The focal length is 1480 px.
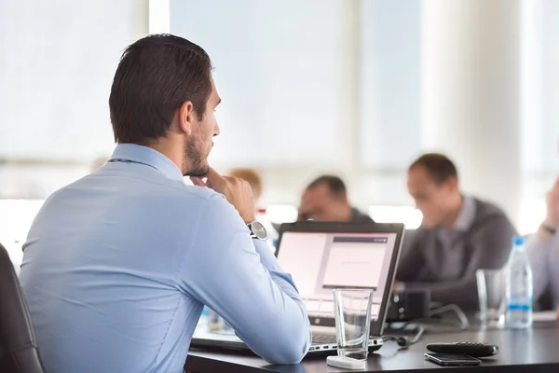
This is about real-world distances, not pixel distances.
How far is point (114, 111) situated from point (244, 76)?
7.52m

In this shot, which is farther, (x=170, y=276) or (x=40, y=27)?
(x=40, y=27)

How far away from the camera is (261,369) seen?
270 cm

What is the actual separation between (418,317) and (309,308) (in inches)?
26.6

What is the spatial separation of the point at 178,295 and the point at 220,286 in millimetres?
86

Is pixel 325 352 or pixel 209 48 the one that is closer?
pixel 325 352

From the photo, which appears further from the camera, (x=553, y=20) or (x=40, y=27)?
(x=553, y=20)

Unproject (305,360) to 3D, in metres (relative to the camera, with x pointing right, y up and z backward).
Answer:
(0.05, -0.34, -2.90)

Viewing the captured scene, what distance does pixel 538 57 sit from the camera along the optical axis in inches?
451

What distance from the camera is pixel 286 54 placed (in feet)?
35.1

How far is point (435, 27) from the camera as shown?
33.1ft

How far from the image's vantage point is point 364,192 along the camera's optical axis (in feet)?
36.9

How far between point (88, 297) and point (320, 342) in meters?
0.75

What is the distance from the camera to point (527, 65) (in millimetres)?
11506

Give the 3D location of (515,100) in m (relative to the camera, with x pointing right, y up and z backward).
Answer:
(1.53, 0.56, -9.57)

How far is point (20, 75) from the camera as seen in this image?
23.8ft

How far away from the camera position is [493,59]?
31.4ft

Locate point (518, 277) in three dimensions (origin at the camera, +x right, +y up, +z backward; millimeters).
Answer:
(714, -271, -4411)

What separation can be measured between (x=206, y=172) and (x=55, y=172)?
5.24 m

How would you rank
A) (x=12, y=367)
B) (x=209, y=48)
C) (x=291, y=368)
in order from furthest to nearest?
(x=209, y=48) → (x=291, y=368) → (x=12, y=367)

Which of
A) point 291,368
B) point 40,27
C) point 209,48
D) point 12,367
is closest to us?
point 12,367

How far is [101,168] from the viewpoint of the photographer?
279cm

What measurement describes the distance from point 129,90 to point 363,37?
864 cm
